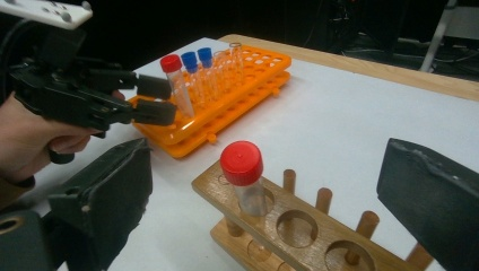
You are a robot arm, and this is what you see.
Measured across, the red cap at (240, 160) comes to 20 mm.
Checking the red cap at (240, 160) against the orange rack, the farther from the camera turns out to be the orange rack.
